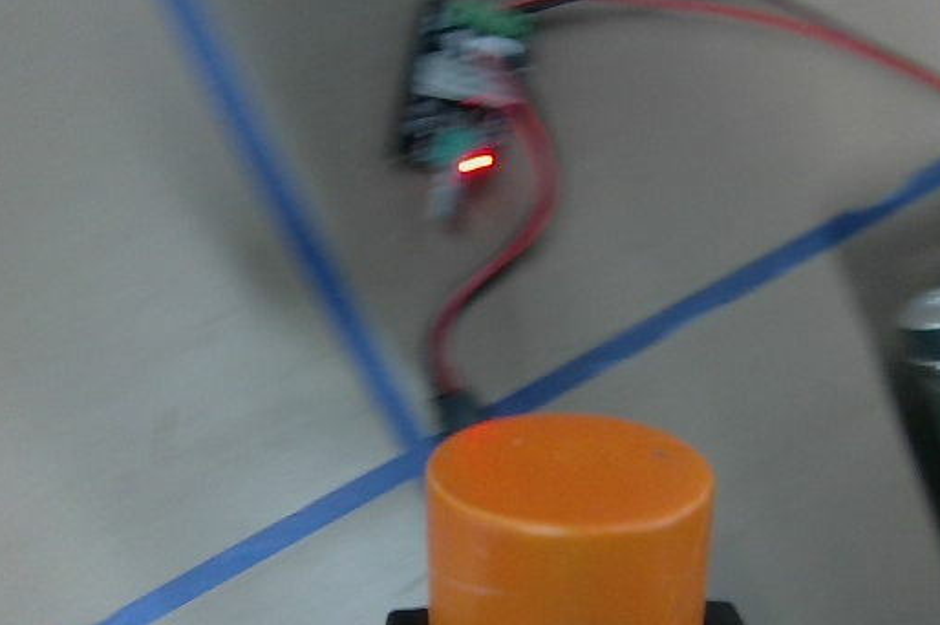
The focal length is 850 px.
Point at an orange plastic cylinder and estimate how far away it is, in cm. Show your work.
Pixel: (569, 519)
Edges: (430, 600), (703, 600)
Span in pixels = 703 - 430 = 273 px
Real span ≈ 4.1 cm
Depth = focal length · real span / span in pixels = 850 · 4.1 / 273 = 12.8 cm
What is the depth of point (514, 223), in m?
0.296
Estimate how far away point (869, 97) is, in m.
0.312
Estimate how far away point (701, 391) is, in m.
0.315
